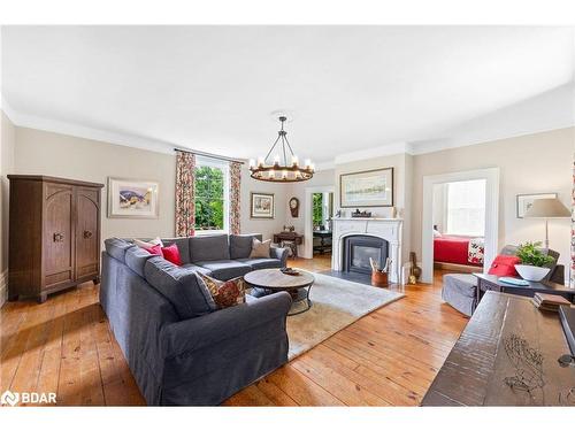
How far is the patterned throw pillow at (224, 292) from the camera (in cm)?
178.4
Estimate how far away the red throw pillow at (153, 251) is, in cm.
347.9
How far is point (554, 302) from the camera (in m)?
1.414
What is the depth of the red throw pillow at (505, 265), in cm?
294.9
